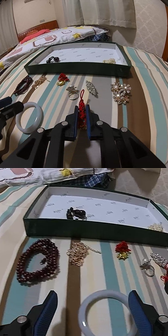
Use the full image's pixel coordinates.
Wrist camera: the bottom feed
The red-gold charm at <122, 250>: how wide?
approximately 1.0 inches
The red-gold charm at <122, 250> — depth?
approximately 8.6 inches
